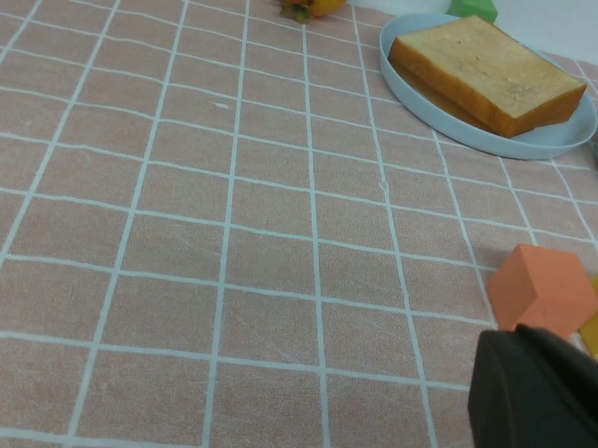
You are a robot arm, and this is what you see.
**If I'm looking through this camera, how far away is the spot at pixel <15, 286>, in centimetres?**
24 cm, roughly.

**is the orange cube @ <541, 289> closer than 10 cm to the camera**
no

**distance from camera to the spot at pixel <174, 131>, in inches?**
Roughly 14 in from the viewpoint.

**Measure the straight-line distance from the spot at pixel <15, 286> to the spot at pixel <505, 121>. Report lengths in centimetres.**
That's roughly 33 cm.

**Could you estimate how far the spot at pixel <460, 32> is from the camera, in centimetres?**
The depth is 47 cm.

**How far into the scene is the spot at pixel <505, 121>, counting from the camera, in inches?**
16 in or so.

